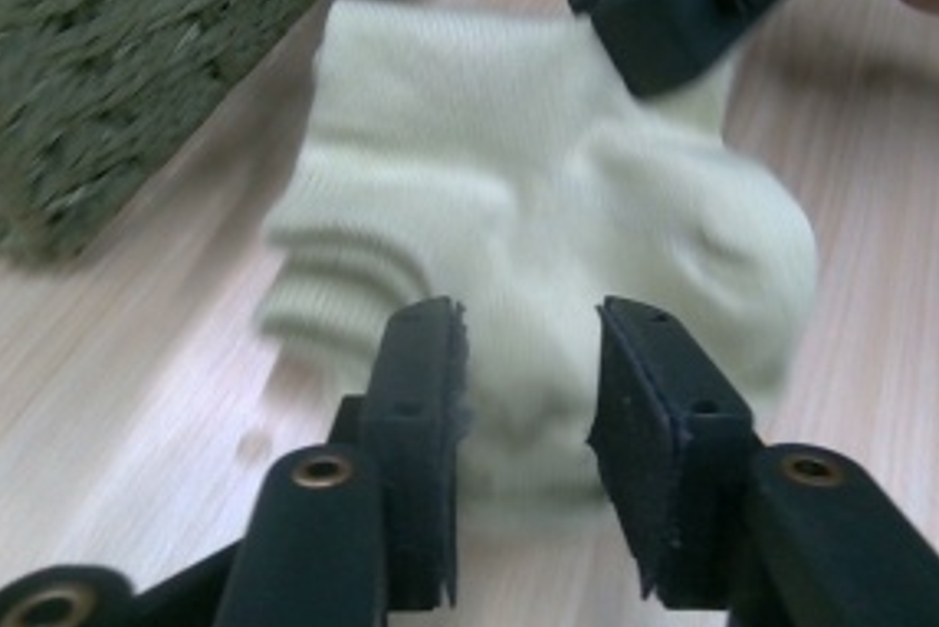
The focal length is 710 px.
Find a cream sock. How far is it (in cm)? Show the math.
Position in the image: (520, 192)
Endpoints: (286, 195), (792, 347)
Apparent span = sqrt((792 - 286)^2 + (347 - 195)^2) = 528 px
Actual span ≈ 7.7 cm
Depth = focal length * actual span / apparent span = 710 * 7.7 / 528 = 10.4 cm
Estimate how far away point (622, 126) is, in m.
0.12
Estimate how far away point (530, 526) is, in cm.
12.5
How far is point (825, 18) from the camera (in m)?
0.23
